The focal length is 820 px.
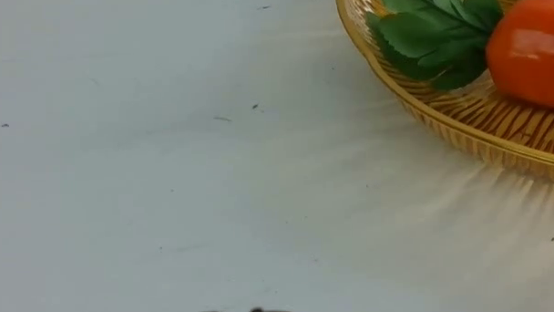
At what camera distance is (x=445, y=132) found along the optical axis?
12.04 inches

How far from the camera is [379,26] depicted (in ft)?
1.082

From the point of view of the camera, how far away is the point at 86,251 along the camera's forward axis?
29.7cm

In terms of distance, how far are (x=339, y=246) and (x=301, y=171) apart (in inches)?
1.66

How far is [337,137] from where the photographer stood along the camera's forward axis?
13.47 inches

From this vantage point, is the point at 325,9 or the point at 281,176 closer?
the point at 281,176

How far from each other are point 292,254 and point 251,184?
4.0cm

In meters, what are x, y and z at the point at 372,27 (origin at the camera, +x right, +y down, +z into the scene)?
(0.038, -0.052, 0.337)

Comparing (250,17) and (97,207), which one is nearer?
(97,207)

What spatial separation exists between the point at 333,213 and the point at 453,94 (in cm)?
7.6

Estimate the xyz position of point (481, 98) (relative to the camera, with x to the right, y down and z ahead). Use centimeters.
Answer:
(8.3, -2.3, 34.0)

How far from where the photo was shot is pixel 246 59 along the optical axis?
385 millimetres

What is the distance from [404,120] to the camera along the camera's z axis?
34.9 centimetres

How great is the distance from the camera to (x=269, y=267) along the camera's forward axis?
290 millimetres

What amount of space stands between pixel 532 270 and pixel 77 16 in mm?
254

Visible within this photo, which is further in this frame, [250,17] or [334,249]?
[250,17]

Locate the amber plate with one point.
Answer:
(548,145)

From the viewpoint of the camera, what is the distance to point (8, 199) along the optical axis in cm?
31.9
